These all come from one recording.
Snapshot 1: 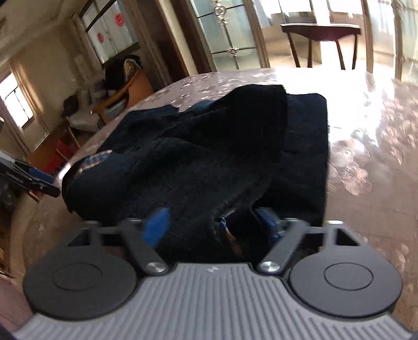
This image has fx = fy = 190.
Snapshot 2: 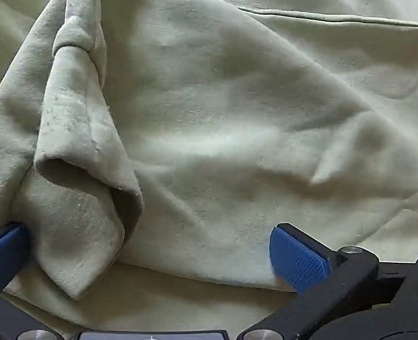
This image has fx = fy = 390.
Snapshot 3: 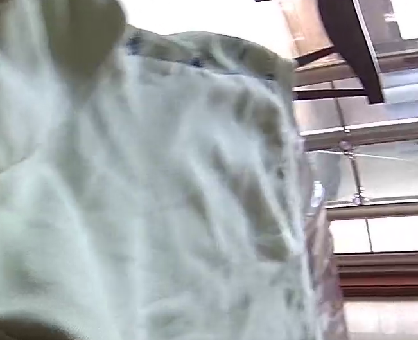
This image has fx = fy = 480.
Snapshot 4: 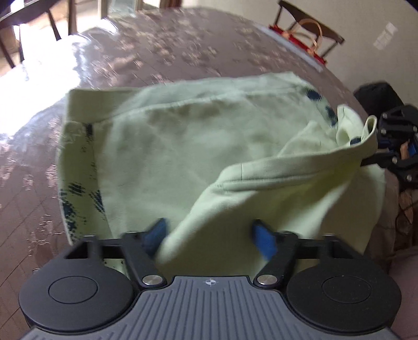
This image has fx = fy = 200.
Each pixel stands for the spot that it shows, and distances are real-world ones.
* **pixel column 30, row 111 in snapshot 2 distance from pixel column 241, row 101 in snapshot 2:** 0.1 meters
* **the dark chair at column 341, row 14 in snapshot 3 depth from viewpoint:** 1.2 meters
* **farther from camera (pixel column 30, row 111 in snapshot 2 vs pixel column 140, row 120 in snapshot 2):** pixel column 140, row 120 in snapshot 2
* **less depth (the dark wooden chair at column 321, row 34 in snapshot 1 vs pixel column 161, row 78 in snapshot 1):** the dark wooden chair at column 321, row 34 in snapshot 1
